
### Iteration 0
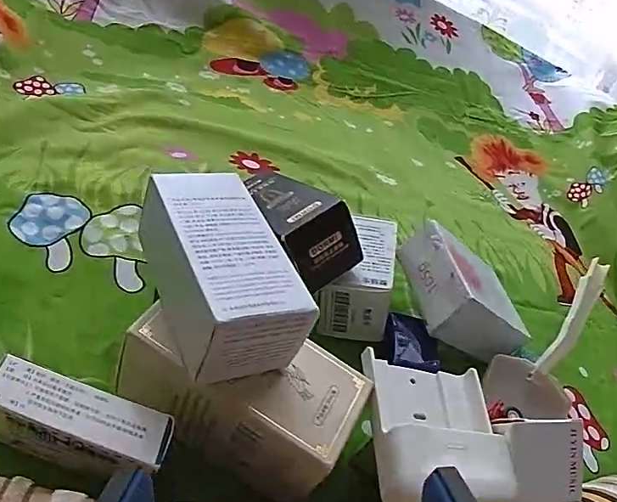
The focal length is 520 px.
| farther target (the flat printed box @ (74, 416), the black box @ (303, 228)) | The black box |
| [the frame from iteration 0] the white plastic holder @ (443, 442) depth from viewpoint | 19.8 centimeters |

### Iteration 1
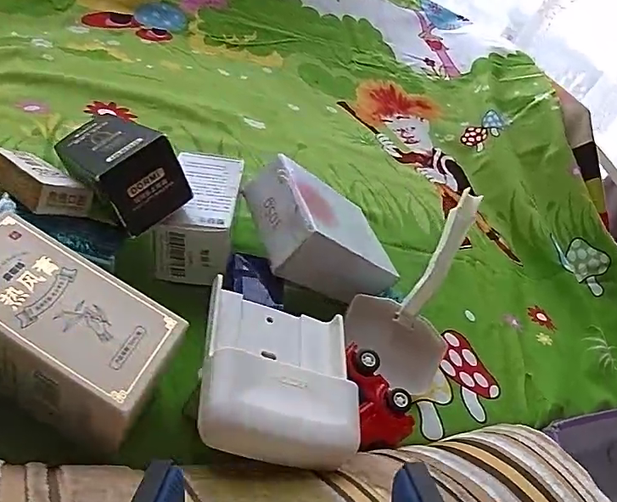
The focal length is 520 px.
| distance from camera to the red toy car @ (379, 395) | 24.8 centimeters |

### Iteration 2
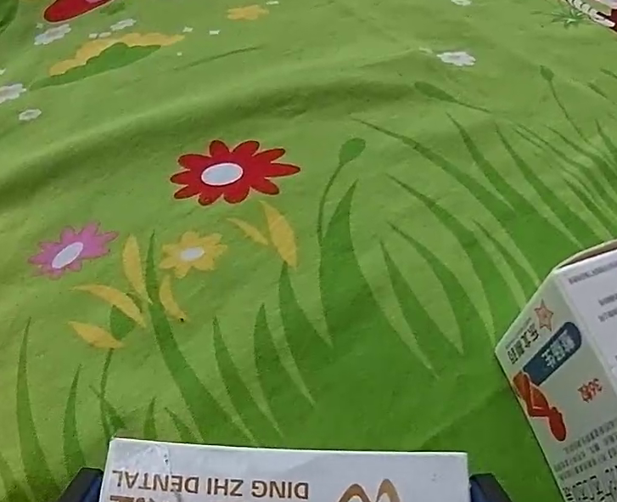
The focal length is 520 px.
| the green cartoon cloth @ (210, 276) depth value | 14.7 centimeters |
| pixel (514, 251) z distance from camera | 15.8 centimeters |

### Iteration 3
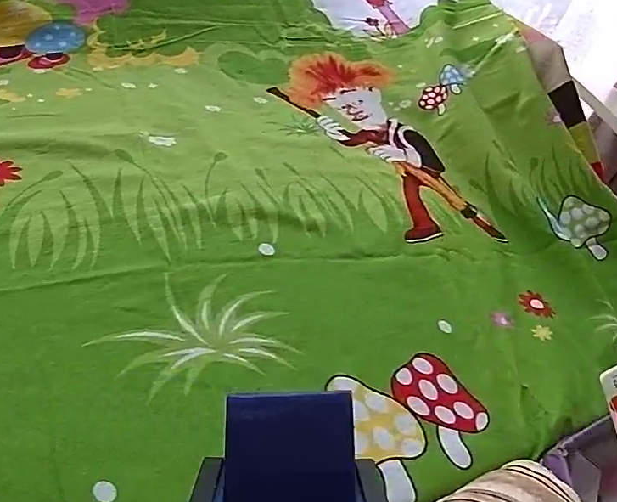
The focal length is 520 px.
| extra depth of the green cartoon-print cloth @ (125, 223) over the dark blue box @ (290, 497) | 20.2 centimeters |
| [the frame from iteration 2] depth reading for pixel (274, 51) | 22.3 centimeters |
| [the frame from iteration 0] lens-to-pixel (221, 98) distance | 47.2 centimeters |
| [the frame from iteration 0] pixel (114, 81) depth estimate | 43.1 centimeters |
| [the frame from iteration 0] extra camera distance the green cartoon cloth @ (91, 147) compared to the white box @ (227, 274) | 16.5 centimeters |
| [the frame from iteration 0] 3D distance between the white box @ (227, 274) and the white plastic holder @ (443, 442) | 10.9 centimeters |
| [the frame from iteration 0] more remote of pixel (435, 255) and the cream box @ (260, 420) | Pixel (435, 255) |
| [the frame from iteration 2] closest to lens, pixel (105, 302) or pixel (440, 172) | Pixel (105, 302) |
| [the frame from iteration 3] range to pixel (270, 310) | 28.6 centimeters |
